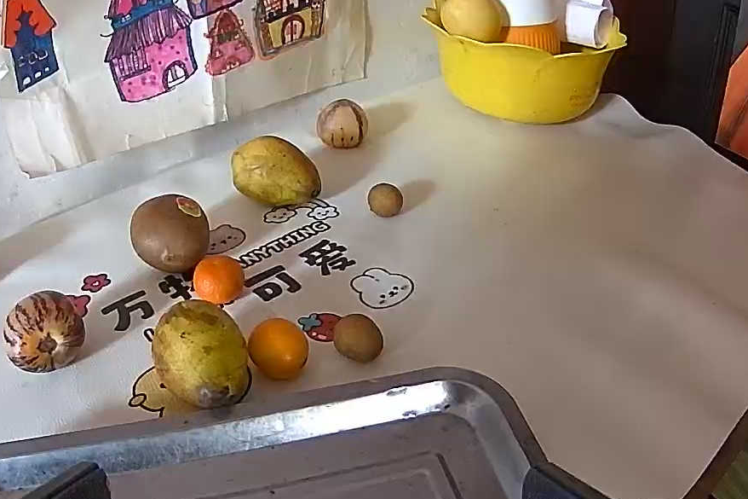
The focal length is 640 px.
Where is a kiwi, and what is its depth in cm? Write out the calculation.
Location: (169, 229)
Opposite edges: (130, 234), (209, 234)
Span in the image = 209 - 130 = 79 px
Real span ~ 5.6 cm
Depth = focal length * real span / span in the image = 640 * 5.6 / 79 = 45.4 cm
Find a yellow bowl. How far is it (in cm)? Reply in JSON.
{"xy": [500, 79], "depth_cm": 56.0}
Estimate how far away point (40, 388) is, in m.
0.372
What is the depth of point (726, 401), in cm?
32.8
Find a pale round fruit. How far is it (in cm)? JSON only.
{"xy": [471, 14], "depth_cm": 52.2}
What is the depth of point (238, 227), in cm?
49.3
